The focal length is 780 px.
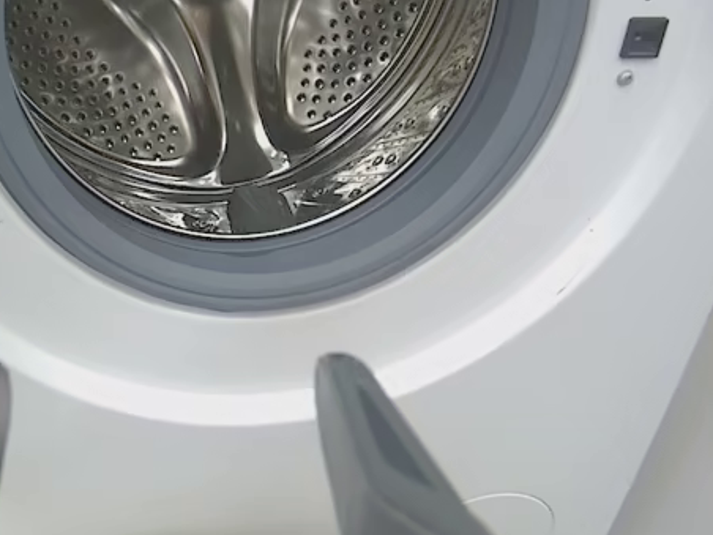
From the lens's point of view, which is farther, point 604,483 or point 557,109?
point 604,483

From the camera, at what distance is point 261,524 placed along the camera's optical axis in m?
0.576

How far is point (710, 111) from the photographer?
48.3 cm

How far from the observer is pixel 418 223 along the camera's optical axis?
19.64 inches

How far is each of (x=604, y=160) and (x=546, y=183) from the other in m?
0.036

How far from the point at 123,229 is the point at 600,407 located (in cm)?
36.2

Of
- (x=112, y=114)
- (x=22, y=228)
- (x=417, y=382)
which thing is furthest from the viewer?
(x=112, y=114)

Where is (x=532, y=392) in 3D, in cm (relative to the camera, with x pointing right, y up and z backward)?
(11.9, -8.8, -56.7)

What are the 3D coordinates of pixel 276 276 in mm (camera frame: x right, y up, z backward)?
(-52, -6, -495)

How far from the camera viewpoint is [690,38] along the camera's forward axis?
476 mm

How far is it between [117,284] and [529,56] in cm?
27.2

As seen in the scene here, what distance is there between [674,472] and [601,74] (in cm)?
55.7

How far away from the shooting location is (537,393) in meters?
0.568

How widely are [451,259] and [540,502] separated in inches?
9.44

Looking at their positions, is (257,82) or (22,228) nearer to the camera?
(22,228)

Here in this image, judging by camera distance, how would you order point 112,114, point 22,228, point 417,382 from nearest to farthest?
point 22,228, point 417,382, point 112,114

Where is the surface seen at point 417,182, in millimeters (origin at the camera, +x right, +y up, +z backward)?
(35, 53, -511)

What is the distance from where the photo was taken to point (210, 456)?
0.528 meters

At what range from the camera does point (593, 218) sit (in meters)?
0.524

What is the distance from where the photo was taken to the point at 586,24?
462mm

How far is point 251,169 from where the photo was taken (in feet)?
2.801

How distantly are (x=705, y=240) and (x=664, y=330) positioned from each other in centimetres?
6.9
